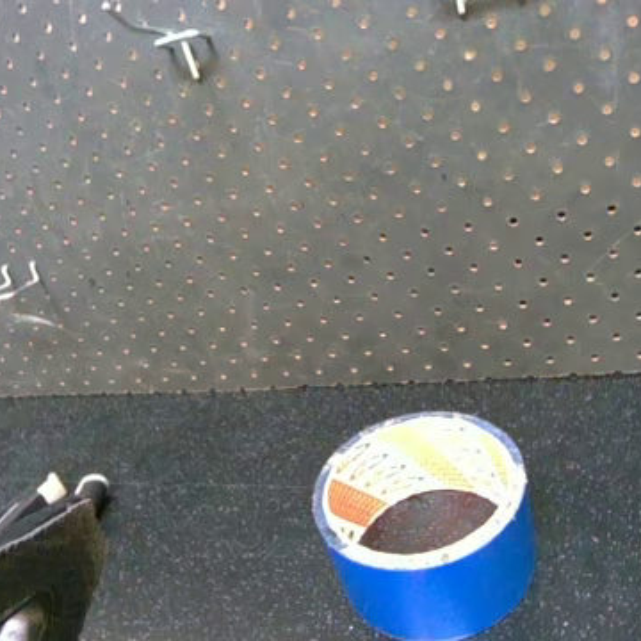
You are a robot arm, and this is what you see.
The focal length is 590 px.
wrist frame vert delta from the tool axis to the blue tape roll seen at column 435, row 595 = Down: 12 cm
sideways alignment to the pegboard seen at column 533, row 187 = Right: 8 cm
the blue tape roll seen at column 435, row 595 left/right from fingers = Right: 2 cm
fingers to the pegboard seen at column 533, row 187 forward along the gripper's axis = 24 cm
the blue tape roll seen at column 435, row 595 forward distance from tips along the tool axis = 7 cm
